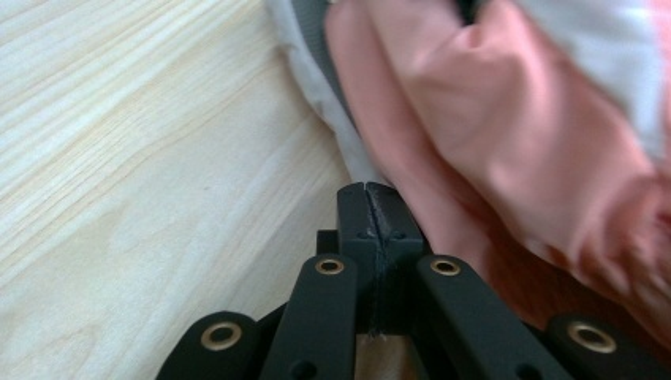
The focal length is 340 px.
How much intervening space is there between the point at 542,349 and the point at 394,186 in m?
0.056

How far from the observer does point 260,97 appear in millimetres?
144

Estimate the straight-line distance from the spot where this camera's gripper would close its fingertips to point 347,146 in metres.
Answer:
0.024

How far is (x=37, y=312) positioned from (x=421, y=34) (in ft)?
0.468

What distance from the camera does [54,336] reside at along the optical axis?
0.098 metres

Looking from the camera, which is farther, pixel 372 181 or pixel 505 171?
pixel 372 181

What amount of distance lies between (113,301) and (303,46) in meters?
0.106

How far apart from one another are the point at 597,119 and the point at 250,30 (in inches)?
5.56

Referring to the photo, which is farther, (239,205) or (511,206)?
(239,205)

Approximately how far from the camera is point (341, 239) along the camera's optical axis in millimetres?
78

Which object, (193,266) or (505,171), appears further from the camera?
(193,266)

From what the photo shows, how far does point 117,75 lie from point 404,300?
139mm

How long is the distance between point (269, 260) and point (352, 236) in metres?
0.048

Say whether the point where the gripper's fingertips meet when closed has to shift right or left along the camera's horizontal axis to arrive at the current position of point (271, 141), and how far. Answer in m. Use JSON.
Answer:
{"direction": "left", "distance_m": 0.035}

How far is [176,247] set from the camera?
113 millimetres

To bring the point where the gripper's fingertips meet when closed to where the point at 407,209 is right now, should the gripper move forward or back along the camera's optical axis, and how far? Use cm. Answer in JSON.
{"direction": "back", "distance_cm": 2.4}

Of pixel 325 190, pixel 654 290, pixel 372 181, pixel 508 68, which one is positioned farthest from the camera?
pixel 325 190

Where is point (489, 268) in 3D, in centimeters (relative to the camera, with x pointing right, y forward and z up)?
(4.2, 9.3, -2.1)

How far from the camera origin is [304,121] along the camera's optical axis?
142mm

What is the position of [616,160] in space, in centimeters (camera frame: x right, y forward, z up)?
(6.8, 8.3, 0.7)

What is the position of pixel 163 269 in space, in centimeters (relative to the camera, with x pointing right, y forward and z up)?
(-5.5, 11.0, -2.6)

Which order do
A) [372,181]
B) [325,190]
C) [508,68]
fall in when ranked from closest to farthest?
[508,68] < [372,181] < [325,190]

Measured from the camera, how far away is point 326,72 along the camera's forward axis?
4.85 inches

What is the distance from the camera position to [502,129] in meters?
0.078

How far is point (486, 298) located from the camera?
2.43 inches

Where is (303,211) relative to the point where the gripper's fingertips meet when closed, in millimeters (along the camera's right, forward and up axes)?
(-21, 12, 0)

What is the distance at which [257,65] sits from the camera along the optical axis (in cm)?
15.0
